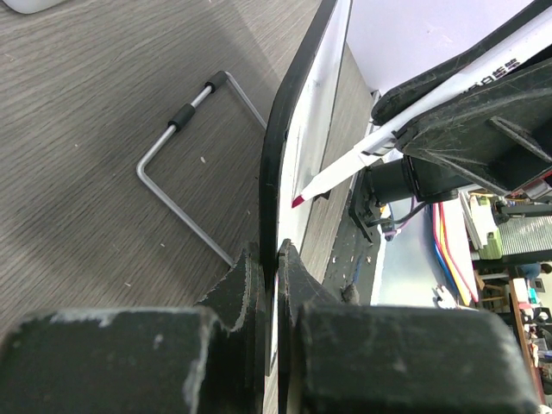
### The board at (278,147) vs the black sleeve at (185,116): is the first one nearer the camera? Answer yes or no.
yes

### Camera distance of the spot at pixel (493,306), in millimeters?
3055 mm

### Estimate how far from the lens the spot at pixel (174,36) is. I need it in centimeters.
27.6 cm

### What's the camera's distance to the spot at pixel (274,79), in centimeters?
39.2 cm

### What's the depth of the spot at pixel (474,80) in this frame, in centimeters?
12.1 cm

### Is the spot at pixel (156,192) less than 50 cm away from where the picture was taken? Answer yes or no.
yes

